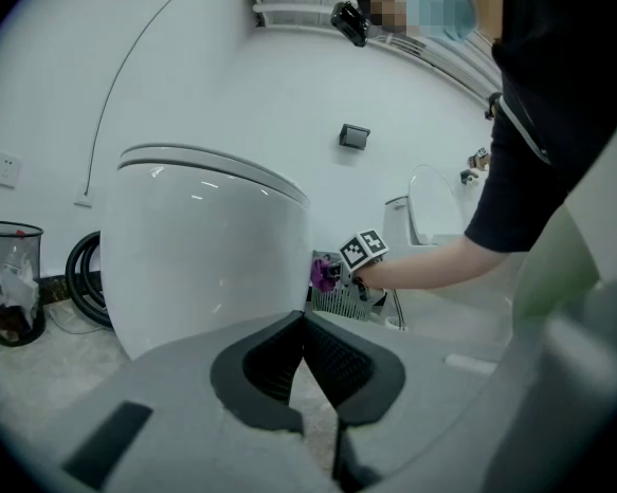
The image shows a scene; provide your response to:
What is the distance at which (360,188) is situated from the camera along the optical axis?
936 millimetres

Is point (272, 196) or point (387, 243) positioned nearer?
point (272, 196)

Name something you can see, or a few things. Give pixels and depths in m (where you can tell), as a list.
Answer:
- cloth [320,276]: 0.463 m
- toilet bowl [207,253]

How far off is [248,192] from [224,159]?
41 mm

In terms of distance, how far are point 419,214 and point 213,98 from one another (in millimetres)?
1551

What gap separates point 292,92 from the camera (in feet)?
2.78

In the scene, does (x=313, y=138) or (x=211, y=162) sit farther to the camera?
(x=313, y=138)

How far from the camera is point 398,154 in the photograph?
0.94 m

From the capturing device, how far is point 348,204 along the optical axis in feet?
3.08

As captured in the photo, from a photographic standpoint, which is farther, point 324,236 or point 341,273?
point 324,236

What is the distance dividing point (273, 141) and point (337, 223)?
661 mm

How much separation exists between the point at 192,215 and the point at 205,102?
1411mm

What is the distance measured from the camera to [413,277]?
0.28 metres

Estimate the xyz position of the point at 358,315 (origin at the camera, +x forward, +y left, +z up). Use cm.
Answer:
(64.4, -21.2, -29.6)

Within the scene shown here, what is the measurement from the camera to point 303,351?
0.330ft

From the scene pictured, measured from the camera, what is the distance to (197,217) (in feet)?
0.44

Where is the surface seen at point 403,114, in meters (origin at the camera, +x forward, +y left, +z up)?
(0.910, -0.754, 1.006)

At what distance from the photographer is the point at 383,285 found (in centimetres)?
32.2
